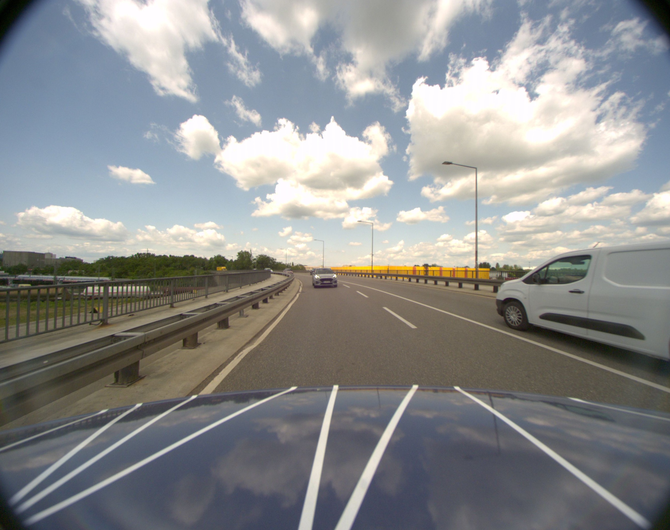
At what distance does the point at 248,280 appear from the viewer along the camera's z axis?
16.6 m

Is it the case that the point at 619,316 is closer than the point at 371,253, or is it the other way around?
the point at 619,316

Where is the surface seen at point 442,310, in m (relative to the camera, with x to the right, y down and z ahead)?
(3.86, 1.55, 8.54)

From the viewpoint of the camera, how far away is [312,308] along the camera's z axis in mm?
9888

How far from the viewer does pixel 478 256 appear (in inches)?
663

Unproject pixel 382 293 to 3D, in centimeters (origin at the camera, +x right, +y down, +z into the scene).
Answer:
(274, 152, 1379)

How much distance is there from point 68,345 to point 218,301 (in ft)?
19.1

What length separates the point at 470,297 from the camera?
1143 cm

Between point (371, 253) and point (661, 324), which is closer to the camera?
point (661, 324)

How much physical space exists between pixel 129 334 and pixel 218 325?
2371 mm

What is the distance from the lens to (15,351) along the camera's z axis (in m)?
4.17

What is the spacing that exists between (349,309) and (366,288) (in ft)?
26.0

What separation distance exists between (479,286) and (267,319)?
1102 centimetres

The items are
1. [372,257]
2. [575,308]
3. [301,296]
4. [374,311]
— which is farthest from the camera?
[372,257]

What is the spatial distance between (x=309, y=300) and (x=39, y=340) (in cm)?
856

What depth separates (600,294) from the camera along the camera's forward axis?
3.69 metres

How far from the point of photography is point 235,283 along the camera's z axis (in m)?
13.8

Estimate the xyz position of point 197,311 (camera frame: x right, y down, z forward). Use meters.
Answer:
(-4.72, 1.50, 8.00)

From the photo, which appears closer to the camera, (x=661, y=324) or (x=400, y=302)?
(x=661, y=324)

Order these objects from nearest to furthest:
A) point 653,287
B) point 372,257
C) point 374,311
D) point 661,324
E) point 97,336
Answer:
point 661,324
point 653,287
point 97,336
point 374,311
point 372,257

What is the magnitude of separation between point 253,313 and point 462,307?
7.68 m

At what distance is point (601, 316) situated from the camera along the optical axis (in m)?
3.62

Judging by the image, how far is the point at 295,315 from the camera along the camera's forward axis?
8309 mm
